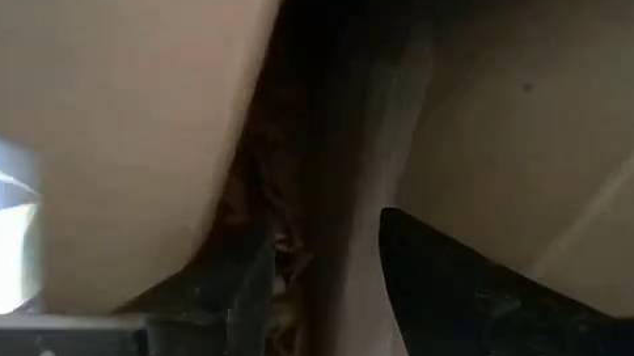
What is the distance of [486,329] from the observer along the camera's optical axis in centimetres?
6.3

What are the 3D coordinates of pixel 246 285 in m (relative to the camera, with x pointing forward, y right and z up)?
(0.069, -0.012, -0.018)

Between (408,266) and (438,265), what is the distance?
0.041 ft

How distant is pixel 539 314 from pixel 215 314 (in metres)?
0.04

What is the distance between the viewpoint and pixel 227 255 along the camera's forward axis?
0.08 meters

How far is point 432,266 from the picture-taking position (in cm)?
7.9

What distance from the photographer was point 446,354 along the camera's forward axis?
76 mm

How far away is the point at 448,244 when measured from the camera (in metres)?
0.09

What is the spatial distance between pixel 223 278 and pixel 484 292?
0.132 ft

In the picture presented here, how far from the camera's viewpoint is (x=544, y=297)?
66 mm

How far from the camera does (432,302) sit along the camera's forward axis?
0.261ft

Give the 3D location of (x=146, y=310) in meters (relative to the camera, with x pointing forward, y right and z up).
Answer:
(0.057, -0.023, -0.018)

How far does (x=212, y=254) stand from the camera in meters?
0.08

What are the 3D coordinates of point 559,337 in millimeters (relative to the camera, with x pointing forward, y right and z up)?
(50, 27, -18)

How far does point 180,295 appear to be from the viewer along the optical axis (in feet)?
0.20

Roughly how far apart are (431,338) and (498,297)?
0.02 meters
